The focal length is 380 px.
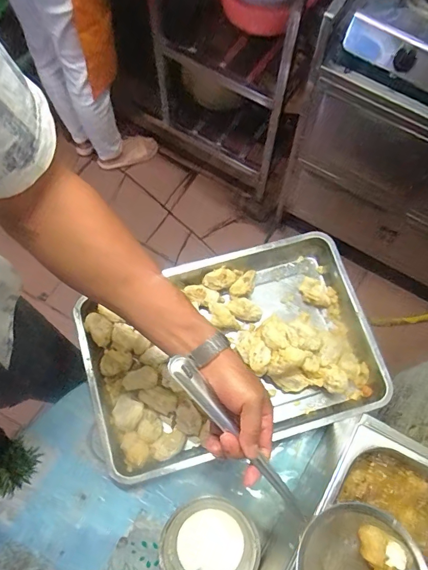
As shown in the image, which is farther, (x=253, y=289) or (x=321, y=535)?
(x=253, y=289)

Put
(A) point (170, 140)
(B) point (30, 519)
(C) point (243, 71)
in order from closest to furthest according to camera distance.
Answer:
(B) point (30, 519) → (C) point (243, 71) → (A) point (170, 140)

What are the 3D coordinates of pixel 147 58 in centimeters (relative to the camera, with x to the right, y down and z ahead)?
(-21.1, -68.7, 140.9)

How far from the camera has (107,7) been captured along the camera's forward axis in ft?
4.092

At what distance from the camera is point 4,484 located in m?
0.598

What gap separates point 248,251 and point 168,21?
0.856m

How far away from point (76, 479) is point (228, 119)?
1.340m

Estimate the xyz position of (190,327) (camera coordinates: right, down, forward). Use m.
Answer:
(-0.025, 0.052, 0.406)

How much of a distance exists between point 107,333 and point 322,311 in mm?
400

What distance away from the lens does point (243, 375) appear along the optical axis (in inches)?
15.37

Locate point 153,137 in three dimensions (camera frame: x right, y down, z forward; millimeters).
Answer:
(-251, -577, 1781)

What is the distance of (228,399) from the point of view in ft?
1.265

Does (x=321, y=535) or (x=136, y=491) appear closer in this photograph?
(x=321, y=535)

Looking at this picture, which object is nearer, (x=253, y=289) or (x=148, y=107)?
(x=253, y=289)

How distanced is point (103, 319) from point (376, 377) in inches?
19.96

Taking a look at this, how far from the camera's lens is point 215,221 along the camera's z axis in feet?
5.535

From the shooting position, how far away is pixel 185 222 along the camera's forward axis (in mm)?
1698

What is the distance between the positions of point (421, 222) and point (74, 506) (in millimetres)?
1142

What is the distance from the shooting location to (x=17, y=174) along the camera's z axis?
342 mm

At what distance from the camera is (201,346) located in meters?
0.403

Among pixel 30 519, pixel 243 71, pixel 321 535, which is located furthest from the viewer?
pixel 243 71

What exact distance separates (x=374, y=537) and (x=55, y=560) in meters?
0.494

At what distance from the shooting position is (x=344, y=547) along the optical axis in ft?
1.303
